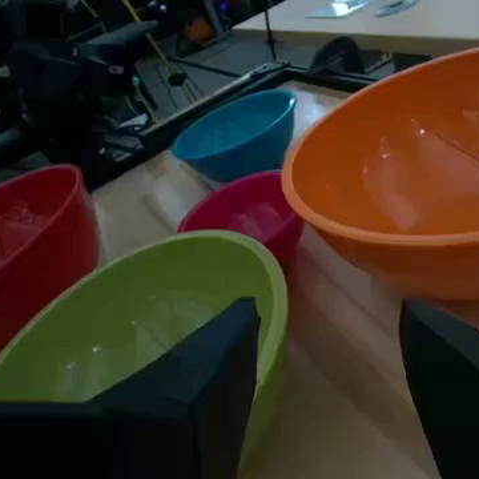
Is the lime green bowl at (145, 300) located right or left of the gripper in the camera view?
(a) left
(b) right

(a)

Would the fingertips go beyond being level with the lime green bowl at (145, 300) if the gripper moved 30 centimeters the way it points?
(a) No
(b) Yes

(b)

